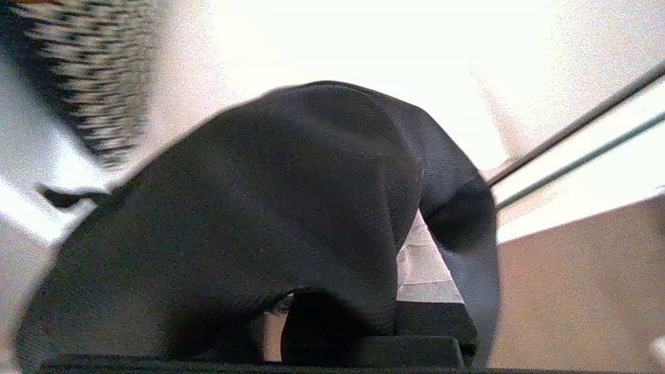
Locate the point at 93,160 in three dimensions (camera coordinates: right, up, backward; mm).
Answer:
(-292, 37, -403)

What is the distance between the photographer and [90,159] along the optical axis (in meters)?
0.401

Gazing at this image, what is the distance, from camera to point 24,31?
0.880 ft

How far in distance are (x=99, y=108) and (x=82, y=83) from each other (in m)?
0.035

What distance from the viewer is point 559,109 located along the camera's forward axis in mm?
583

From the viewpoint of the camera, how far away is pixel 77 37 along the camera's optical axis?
0.295 metres

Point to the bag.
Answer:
(269,208)

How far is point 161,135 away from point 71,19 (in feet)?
0.694

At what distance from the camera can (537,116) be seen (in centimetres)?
61.3

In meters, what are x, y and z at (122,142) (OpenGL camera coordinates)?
(-0.258, 0.059, -0.406)

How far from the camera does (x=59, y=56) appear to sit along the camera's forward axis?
29.6 cm

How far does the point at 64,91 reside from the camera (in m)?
0.323

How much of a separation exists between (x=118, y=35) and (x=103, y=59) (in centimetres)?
2.9

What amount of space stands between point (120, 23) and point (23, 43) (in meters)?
0.080

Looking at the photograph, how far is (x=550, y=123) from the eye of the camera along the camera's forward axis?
601 millimetres
